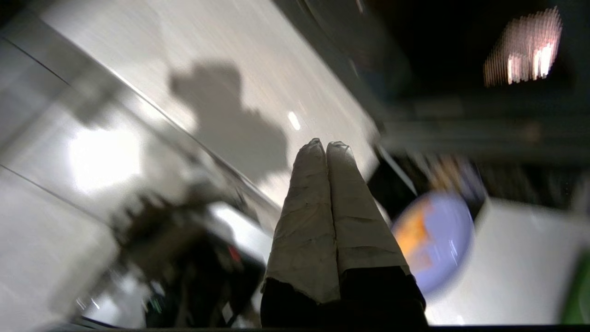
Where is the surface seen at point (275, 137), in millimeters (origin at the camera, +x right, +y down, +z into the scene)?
(-25, -43, 384)

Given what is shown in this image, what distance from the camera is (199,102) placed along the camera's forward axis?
333 mm

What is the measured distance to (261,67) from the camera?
14.22 inches

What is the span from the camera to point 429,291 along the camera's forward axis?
0.550 meters

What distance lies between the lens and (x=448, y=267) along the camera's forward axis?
557 mm

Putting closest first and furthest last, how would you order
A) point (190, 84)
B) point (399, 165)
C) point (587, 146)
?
1. point (587, 146)
2. point (190, 84)
3. point (399, 165)

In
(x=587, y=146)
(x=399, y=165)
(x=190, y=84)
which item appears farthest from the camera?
(x=399, y=165)

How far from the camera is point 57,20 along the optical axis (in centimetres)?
26.5

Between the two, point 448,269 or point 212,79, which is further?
point 448,269

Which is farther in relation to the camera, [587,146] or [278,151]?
[278,151]

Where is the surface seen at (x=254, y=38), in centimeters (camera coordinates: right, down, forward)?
(-4.8, -15.6, 35.2)

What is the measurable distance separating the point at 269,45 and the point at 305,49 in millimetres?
50

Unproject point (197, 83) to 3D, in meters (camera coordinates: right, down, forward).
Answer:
(-0.108, -0.096, 0.329)

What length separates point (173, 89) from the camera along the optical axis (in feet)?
1.043

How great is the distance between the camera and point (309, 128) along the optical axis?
1.332ft

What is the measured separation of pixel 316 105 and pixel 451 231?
14.54 inches

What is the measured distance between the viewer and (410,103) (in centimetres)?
35.0

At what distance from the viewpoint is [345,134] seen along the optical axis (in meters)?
0.435

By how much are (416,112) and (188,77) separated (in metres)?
0.260

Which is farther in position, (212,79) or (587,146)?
(212,79)

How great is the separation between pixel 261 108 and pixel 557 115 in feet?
0.936

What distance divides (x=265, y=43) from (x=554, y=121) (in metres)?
0.296

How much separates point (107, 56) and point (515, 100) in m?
0.374
